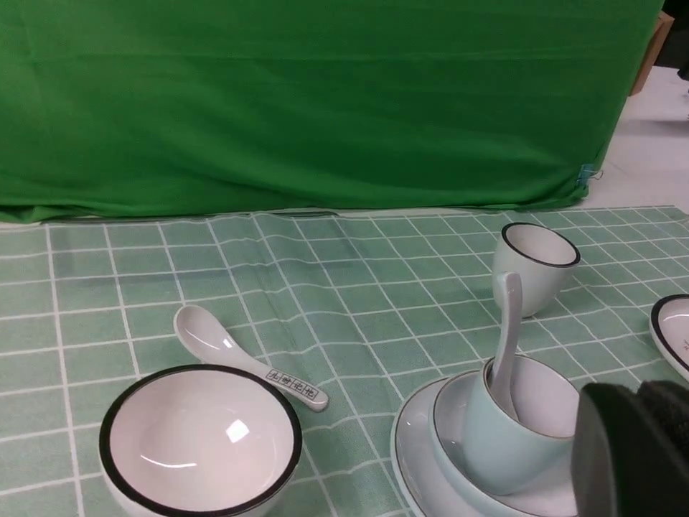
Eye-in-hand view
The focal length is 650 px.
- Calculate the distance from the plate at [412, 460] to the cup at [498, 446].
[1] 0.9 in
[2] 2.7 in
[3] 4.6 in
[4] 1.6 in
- 2
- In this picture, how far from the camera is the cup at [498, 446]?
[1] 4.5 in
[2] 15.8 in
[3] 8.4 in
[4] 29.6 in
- 2
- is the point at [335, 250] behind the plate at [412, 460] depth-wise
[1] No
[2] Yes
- 2
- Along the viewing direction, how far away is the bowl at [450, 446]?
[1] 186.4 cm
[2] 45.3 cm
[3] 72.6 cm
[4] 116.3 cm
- 2
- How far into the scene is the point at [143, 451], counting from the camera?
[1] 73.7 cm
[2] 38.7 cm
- 2
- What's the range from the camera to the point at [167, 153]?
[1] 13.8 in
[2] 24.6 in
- 2
